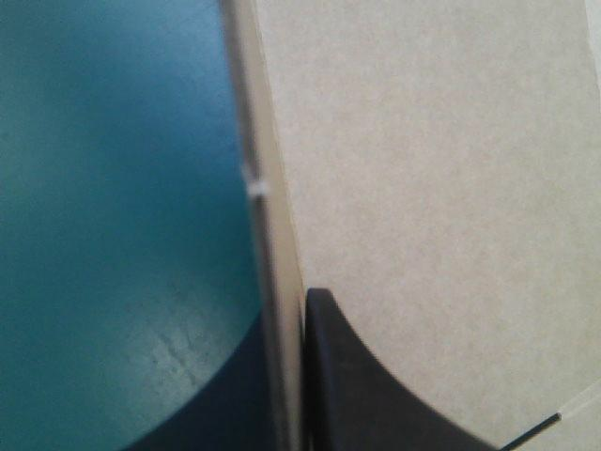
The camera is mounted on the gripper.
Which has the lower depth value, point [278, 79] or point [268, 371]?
point [268, 371]
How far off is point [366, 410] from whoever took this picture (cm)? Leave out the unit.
7
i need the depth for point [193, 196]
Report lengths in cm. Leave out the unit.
23
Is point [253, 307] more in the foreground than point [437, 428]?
No.
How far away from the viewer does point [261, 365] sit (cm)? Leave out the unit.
8
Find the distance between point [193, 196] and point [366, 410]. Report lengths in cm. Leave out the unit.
17
